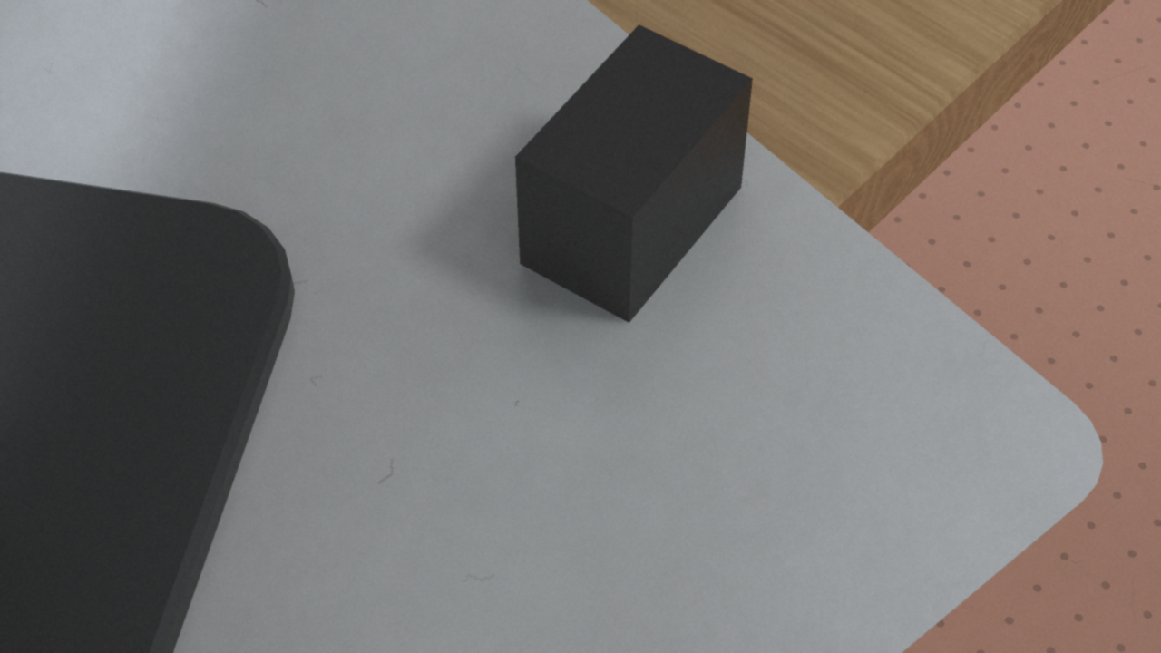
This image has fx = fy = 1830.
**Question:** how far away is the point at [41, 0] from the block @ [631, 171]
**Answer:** It's about 0.184 m.

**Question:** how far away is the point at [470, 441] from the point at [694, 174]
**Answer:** It's about 0.078 m.

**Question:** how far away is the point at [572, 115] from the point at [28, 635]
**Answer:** It's about 0.159 m.

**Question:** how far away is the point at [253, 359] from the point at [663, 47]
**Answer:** It's about 0.117 m.

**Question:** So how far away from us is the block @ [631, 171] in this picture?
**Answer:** About 0.398 m from the camera.

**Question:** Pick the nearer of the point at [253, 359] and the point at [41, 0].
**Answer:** Looks like the point at [253, 359].

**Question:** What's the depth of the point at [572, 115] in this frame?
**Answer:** Close to 0.408 m.

